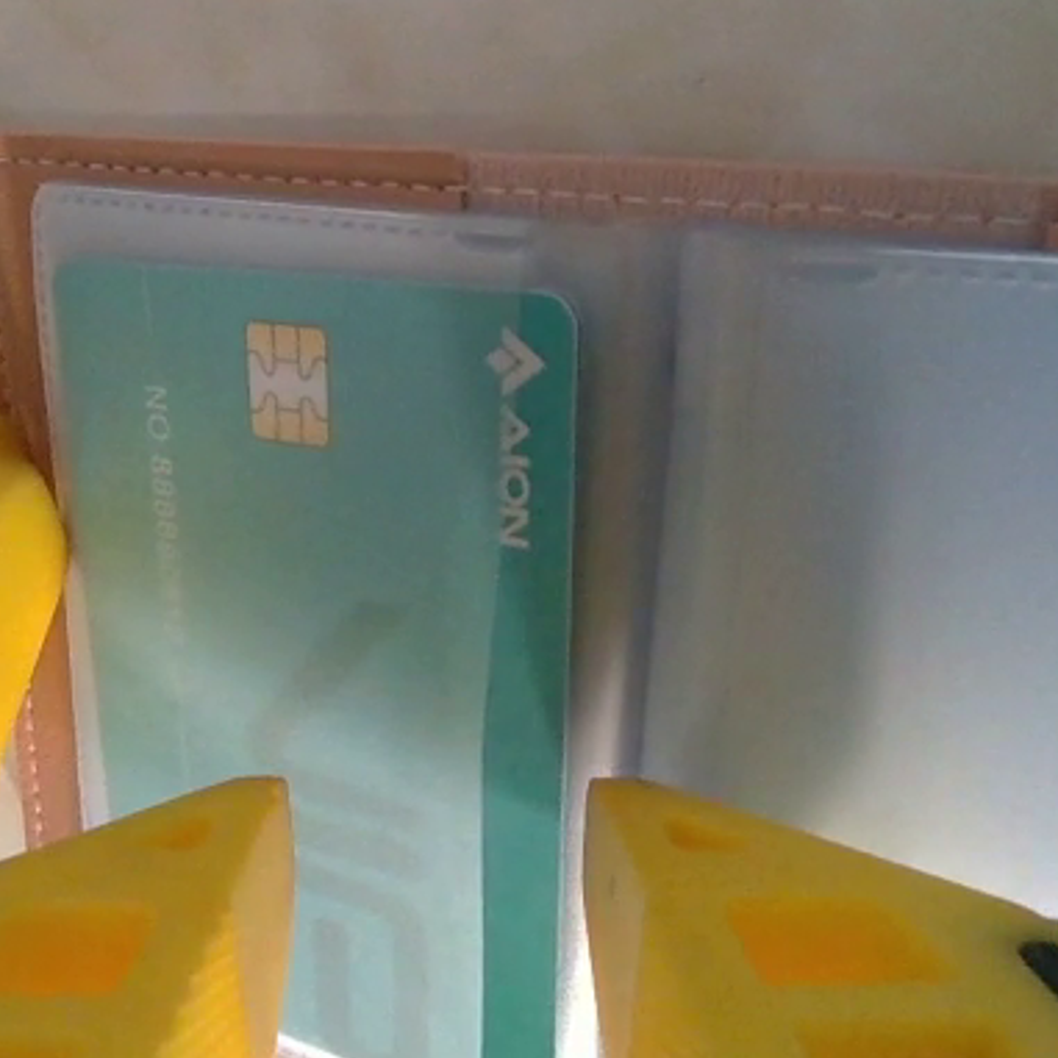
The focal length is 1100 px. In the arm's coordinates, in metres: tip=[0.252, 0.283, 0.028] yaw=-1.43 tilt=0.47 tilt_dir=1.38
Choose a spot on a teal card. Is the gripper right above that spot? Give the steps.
Teal card: pixel (351, 603)
Spot straight below the gripper: (485, 770)
Gap right in the image ~ -0.014 m
Gap up in the image ~ 0.015 m
Image right, in the arm's axes = (cos(yaw), sin(yaw)) = (cos(-1.43), sin(-1.43)) = (0.140, -0.990)
Image up, in the arm's axes = (-sin(yaw), cos(yaw)) = (0.990, 0.140)
Move = gap right * image right + gap up * image up = -0.014 * (0.140, -0.990) + 0.015 * (0.990, 0.140) = (0.013, 0.016) m
New position = tip + move = (0.252, 0.283) + (0.013, 0.016) = (0.265, 0.299) m
Length of the move = sqrt(0.013**2 + 0.016**2) = 0.021 m
Lined up (within 0.02 m)? 0.021 >= 0.02, so no
